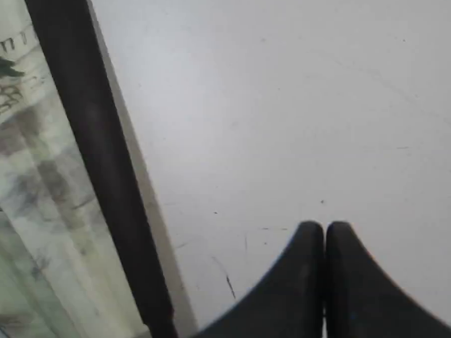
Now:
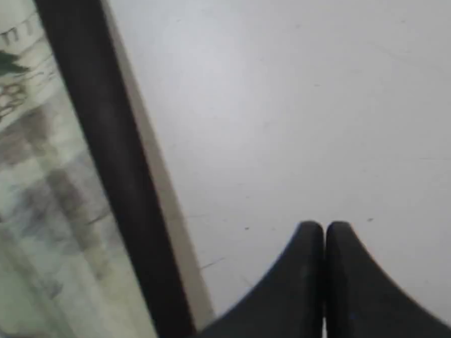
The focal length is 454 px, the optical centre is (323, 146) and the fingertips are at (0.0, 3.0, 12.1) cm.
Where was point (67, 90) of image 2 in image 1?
[57, 93]
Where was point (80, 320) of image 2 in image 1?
[65, 290]
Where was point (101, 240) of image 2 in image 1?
[86, 222]
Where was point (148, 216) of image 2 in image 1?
[128, 201]
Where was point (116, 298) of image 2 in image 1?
[98, 272]
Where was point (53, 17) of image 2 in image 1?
[45, 29]
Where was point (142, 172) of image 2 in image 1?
[124, 165]
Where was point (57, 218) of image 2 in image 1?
[47, 202]
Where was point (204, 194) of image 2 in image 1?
[178, 185]
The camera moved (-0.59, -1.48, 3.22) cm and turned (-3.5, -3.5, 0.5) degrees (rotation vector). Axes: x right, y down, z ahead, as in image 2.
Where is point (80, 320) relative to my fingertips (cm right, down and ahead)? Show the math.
Match in image 1: (65, 290)
Lens distortion: small
Without the rotation = (65, 290) rotated by (3.5, 3.5, -0.5) degrees = (106, 258)
Shift in y = 258 − 320 = -62 px
Pixels from centre = 258 − 146 = 112 px
Depth = (focal length × move down − pixels from centre × move ahead) / shift = (454 × (-1.48) − 112 × 3.22) / (-62) = (-671.92 − 360.64) / (-62) = -1032.56 / (-62) = 16.7 cm
Right of the camera = (x − centre x) × depth / focal length = (80 − 323) × 16.7 / 454 = -8.9 cm
Down from the camera = (y − centre y) × depth / focal length = (320 − 146) × 16.7 / 454 = 6.4 cm
From the fingertips = (right, down, depth) − fingertips = (-8.9, 6.4, 16.7) − (0.0, 3.0, 12.1) = (-8.9, 3.4, 4.6) cm
Between the fingers? no
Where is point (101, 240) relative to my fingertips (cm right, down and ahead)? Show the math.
Match in image 1: (86, 222)
Lens distortion: small
Without the rotation = (86, 222) rotated by (3.5, 3.5, -0.5) degrees = (123, 194)
Shift in y = 194 − 240 = -46 px
Pixels from centre = 194 − 146 = 48 px
Depth = (focal length × move down − pixels from centre × move ahead) / shift = (454 × (-1.48) − 48 × 3.22) / (-46) = (-671.92 − 154.56) / (-46) = -826.48 / (-46) = 18.0 cm
Right of the camera = (x − centre x) × depth / focal length = (101 − 323) × 18.0 / 454 = -8.8 cm
Down from the camera = (y − centre y) × depth / focal length = (240 − 146) × 18.0 / 454 = 3.7 cm
From the fingertips = (right, down, depth) − fingertips = (-8.8, 3.7, 18.0) − (0.0, 3.0, 12.1) = (-8.8, 0.7, 5.9) cm
Between the fingers? no
